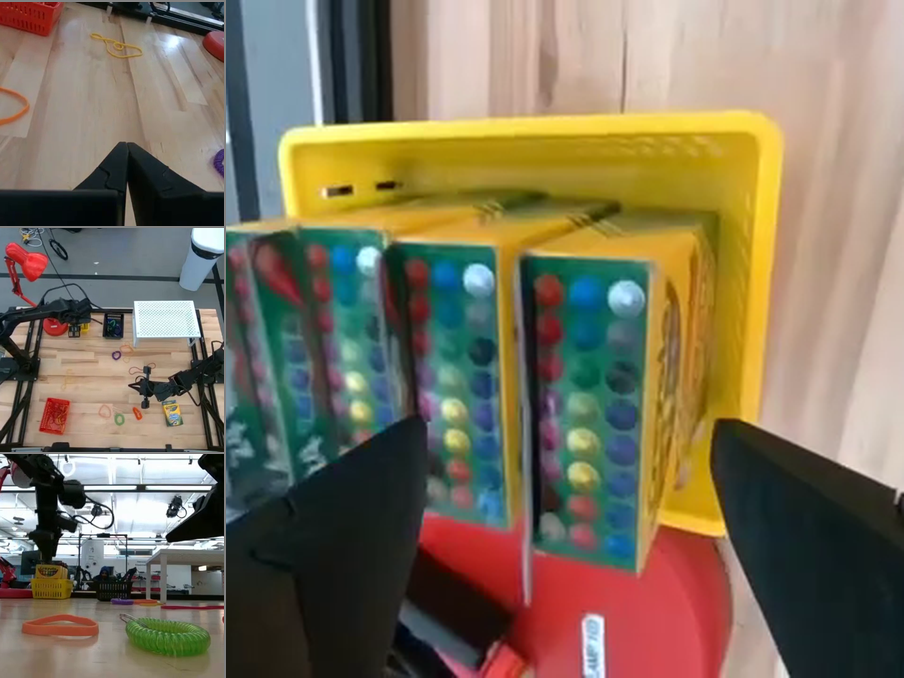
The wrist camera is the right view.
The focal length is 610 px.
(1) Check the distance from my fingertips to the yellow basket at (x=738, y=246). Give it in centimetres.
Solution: about 7.4 centimetres
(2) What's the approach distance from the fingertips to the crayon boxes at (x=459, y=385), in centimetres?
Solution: about 2.6 centimetres
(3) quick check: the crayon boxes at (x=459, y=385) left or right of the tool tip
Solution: left
